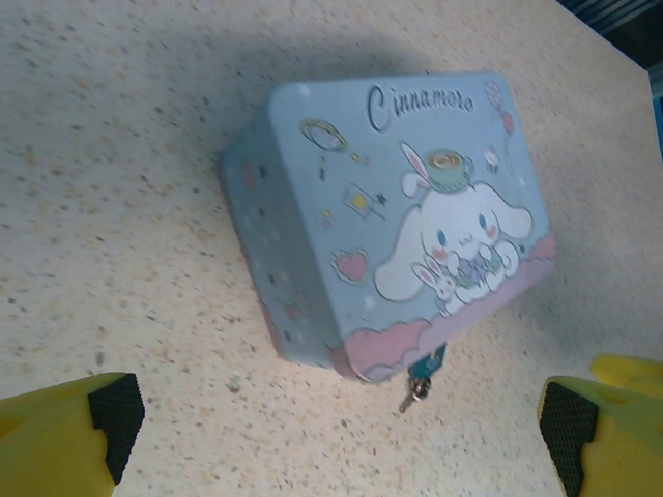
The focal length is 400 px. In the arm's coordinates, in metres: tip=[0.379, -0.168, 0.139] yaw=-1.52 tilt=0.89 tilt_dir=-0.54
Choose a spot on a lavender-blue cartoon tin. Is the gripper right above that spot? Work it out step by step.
Lavender-blue cartoon tin: pixel (387, 207)
Going straight down, the gripper lands at: (190, 366)
Offset right in the picture ≈ 0.061 m
Offset up in the picture ≈ 0.071 m
Picture right, in the arm's axes = (cos(yaw), sin(yaw)) = (cos(-1.52), sin(-1.52)) = (0.051, -0.999)
Picture up, in the arm's axes = (-sin(yaw), cos(yaw)) = (0.999, 0.051)
Move = offset right × picture right + offset up × picture up = 0.061 × (0.051, -0.999) + 0.071 × (0.999, 0.051) = (0.074, -0.057) m
New position = tip + move = (0.379, -0.168) + (0.074, -0.057) = (0.453, -0.225) m
Distance to move = √(0.074² + (-0.057)²) = 0.093 m
Lined up (within 0.02 m)? 0.093 ≥ 0.02, so no
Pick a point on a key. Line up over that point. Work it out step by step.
Key: pixel (420, 385)
Going straight down, the gripper lands at: (190, 366)
Offset right in the picture ≈ 0.151 m
Offset up in the picture ≈ -0.016 m
Picture right, in the arm's axes = (cos(yaw), sin(yaw)) = (cos(-1.52), sin(-1.52)) = (0.051, -0.999)
Picture up, in the arm's axes = (-sin(yaw), cos(yaw)) = (0.999, 0.051)
Move = offset right × picture right + offset up × picture up = 0.151 × (0.051, -0.999) + (-0.016) × (0.999, 0.051) = (-0.008, -0.152) m
New position = tip + move = (0.379, -0.168) + (-0.008, -0.152) = (0.371, -0.320) m
Distance to move = √((-0.008)² + (-0.152)²) = 0.152 m
Lined up before moving (within 0.02 m)? 0.152 ≥ 0.02, so no
